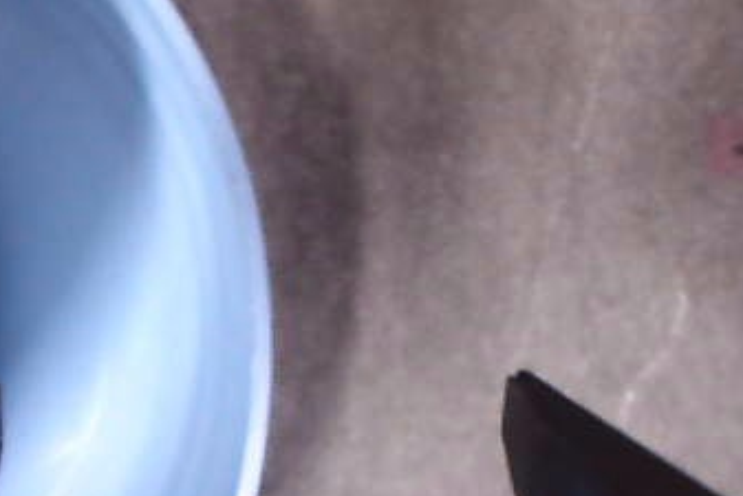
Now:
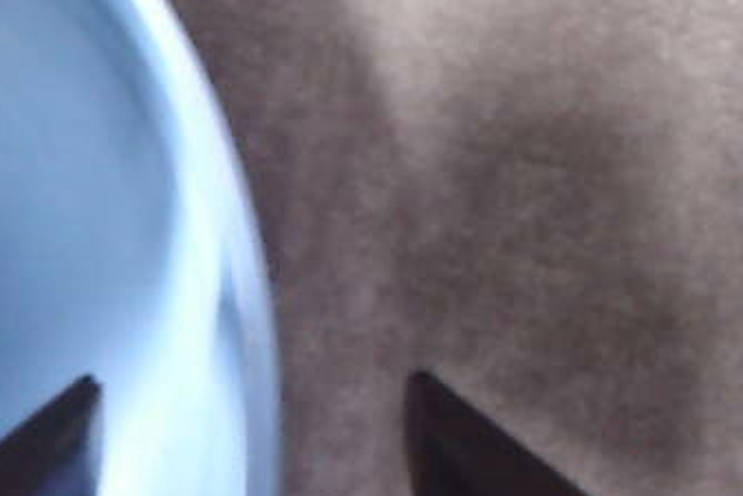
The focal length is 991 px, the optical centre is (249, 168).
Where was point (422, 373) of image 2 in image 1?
on the gripper
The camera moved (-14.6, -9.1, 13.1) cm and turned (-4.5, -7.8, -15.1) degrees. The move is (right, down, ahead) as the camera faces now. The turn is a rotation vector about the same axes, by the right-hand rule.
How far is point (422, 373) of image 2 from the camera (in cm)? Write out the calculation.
In image 1: it moves with the camera, so can't triangulate
Depth by eye ≈ 12.0 cm
